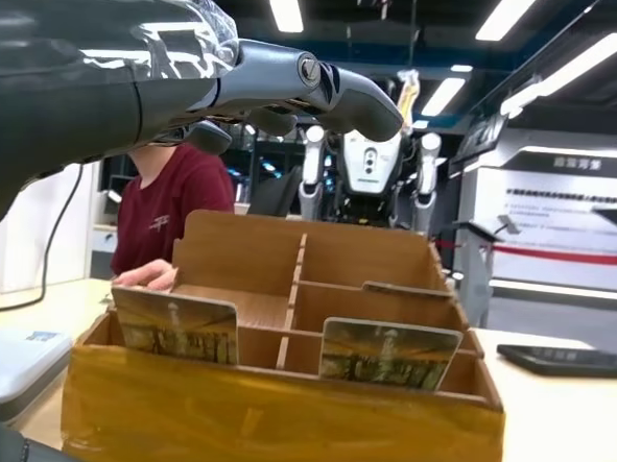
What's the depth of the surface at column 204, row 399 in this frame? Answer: 0.197 m
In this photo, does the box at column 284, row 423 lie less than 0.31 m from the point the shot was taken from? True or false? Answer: true
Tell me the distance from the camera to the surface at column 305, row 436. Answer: 0.194 m
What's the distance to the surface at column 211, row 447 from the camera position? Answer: 0.196 m
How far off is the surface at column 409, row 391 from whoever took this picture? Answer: 0.195 m
